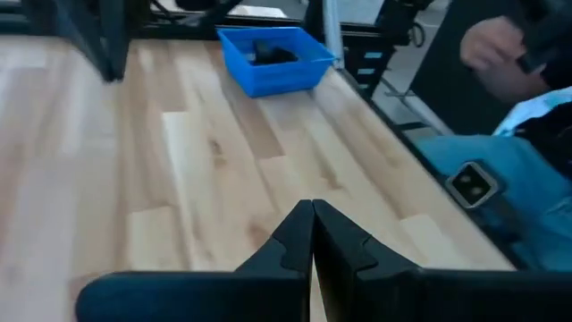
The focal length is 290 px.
Tell me if the spot at x=191, y=139 is farther away than the spot at x=348, y=50. (yes/no) No
Tell me if the spot at x=304, y=166 is farther away than the spot at x=76, y=195. (yes/no) Yes
Tell me if the spot at x=134, y=89 is farther away than the spot at x=73, y=116. (yes/no) Yes
The spot at x=222, y=164 — depth? Roughly is fine. 33 centimetres
How much is the distance from the spot at x=73, y=116 to the spot at x=304, y=166? Roughly is fine. 27 centimetres
Give the 3D distance separating the spot at x=134, y=89 and the spot at x=348, y=50. Roughly is fine. 46 centimetres
